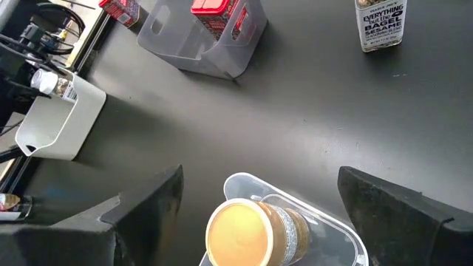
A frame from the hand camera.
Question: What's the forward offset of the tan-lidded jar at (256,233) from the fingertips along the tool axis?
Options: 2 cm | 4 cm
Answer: 4 cm

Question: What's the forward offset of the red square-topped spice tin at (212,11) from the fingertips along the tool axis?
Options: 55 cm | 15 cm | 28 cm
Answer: 28 cm

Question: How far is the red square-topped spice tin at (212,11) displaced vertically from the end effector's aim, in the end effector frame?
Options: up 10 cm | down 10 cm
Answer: up 10 cm

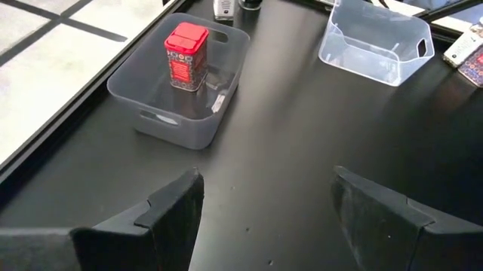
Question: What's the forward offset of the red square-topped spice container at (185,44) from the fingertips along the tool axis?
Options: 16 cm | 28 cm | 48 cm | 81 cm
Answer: 28 cm

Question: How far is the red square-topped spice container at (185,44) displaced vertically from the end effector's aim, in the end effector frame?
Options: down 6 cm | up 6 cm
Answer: up 6 cm

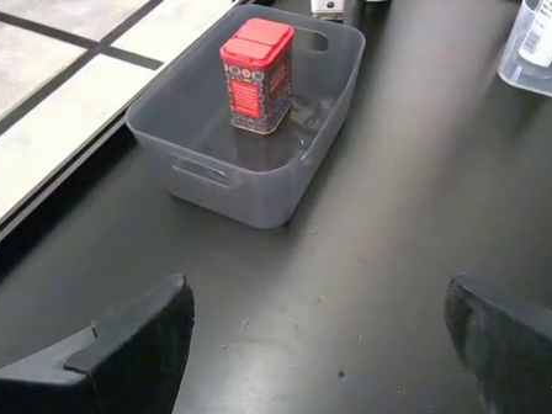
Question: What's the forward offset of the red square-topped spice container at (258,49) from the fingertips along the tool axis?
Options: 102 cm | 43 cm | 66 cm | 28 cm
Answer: 28 cm

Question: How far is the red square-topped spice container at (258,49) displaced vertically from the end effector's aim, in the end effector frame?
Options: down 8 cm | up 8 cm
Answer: up 8 cm

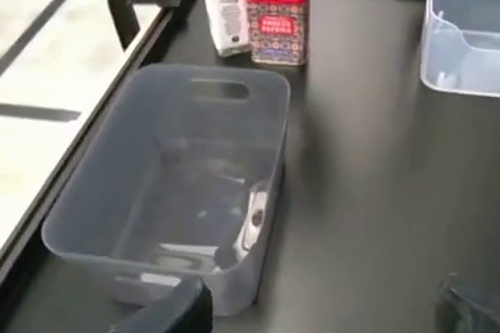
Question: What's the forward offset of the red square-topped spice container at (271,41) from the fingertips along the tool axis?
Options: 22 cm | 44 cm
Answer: 44 cm

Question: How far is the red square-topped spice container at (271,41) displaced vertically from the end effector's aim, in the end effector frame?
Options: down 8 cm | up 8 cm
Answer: up 8 cm

